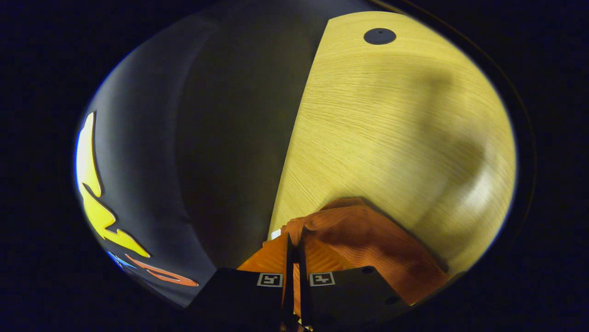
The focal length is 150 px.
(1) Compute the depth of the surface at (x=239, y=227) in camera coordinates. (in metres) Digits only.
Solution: 0.329
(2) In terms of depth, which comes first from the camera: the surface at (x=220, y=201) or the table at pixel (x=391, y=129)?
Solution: table at pixel (x=391, y=129)
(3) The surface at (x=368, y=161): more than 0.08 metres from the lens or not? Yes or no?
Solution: Yes
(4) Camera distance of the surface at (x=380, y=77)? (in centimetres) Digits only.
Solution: 13.5
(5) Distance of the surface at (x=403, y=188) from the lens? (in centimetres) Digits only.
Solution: 13.0
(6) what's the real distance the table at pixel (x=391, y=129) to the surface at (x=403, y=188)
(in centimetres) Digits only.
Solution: 7.8
